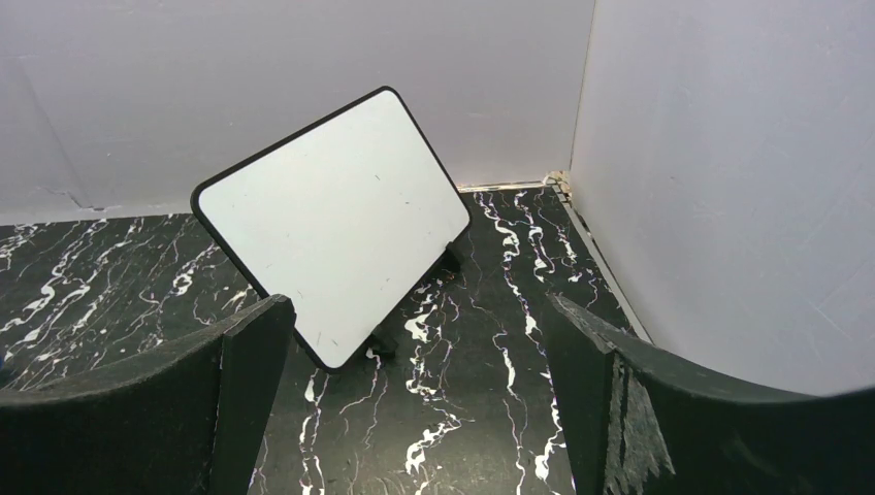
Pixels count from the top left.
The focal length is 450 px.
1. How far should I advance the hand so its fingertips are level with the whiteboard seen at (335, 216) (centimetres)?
Something like 24.1 cm.
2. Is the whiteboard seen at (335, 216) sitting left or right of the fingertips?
That's left.
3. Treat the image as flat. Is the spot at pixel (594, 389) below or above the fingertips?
In the image, the spot at pixel (594, 389) is below the fingertips.
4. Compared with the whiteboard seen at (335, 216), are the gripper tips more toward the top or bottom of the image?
The gripper tips are nearer the bottom of the image than the whiteboard seen at (335, 216).
